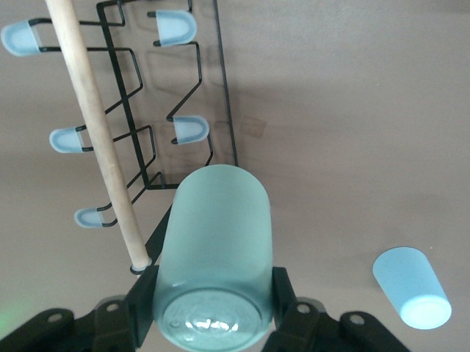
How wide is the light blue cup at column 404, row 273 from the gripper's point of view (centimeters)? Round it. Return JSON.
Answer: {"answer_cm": 7}
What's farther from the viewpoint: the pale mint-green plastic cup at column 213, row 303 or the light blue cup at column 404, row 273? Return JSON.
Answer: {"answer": "light blue cup"}
